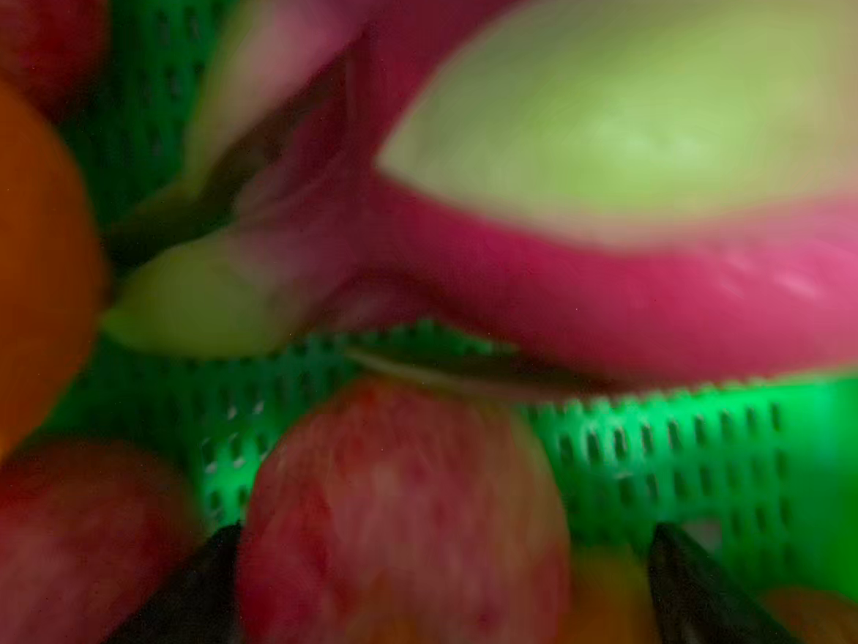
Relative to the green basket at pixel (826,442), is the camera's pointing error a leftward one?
yes
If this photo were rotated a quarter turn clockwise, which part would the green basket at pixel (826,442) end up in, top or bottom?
bottom
